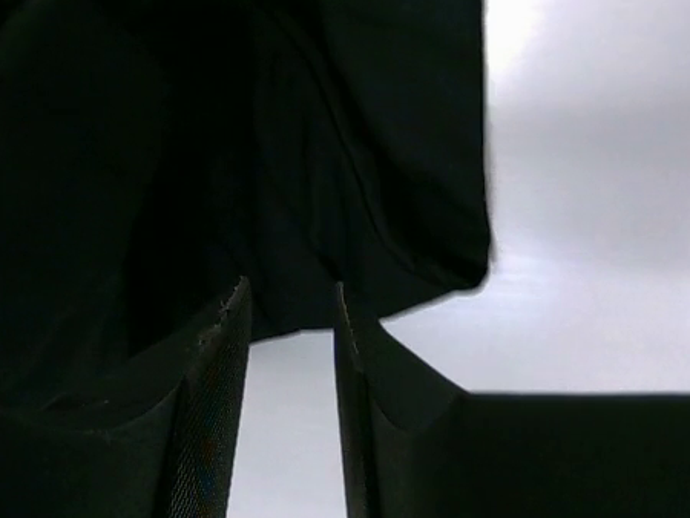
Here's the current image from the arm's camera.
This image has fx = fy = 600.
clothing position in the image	(195, 98)
